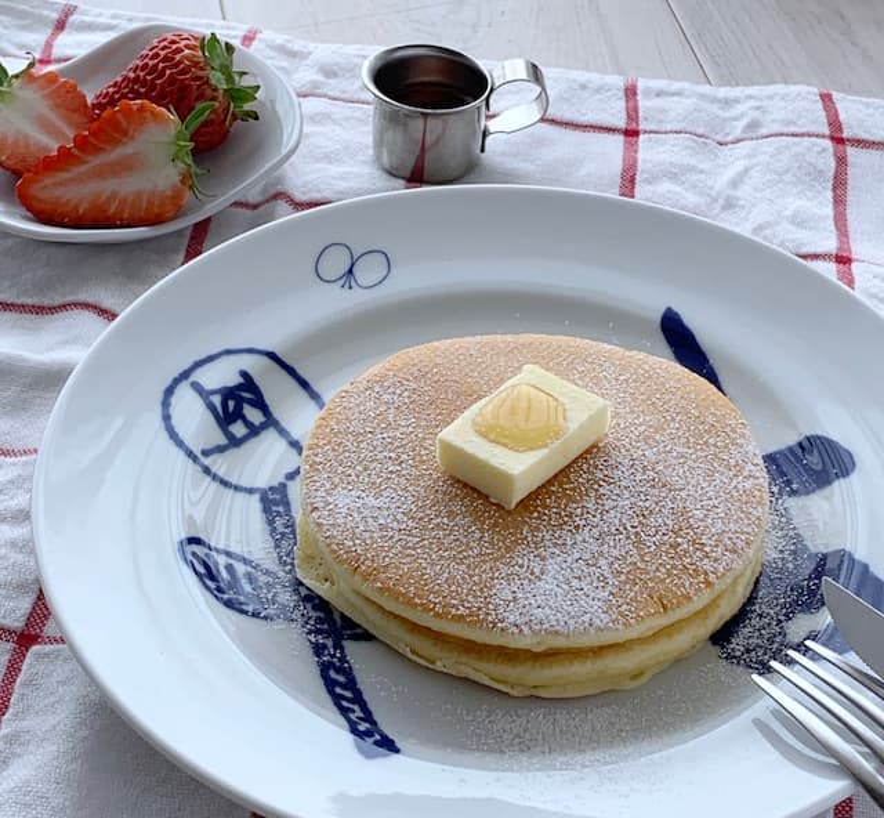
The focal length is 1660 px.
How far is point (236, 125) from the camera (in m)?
0.579
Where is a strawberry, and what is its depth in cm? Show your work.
Pixel: (118, 170)
Endpoints: (25, 206), (213, 107)
Size in the image = sqrt((213 - 25)^2 + (206 - 107)^2) = 212 px
True size: about 6.8 cm
Depth = focal length * true size / size in the image = 1660 * 6.8 / 212 = 53.2 cm
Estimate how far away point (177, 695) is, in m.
0.384
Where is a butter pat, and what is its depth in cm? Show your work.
Pixel: (521, 434)
Endpoints: (444, 470), (602, 398)
Size in the image = sqrt((602 - 444)^2 + (470 - 398)^2) = 174 px
True size: about 4.3 cm
Depth = focal length * true size / size in the image = 1660 * 4.3 / 174 = 41.0 cm
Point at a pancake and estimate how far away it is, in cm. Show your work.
Pixel: (550, 550)
Endpoints: (301, 509), (761, 534)
Size in the image = sqrt((761 - 301)^2 + (534 - 509)^2) = 461 px
True size: about 11.4 cm
Depth = focal length * true size / size in the image = 1660 * 11.4 / 461 = 41.0 cm
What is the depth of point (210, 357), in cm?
46.7
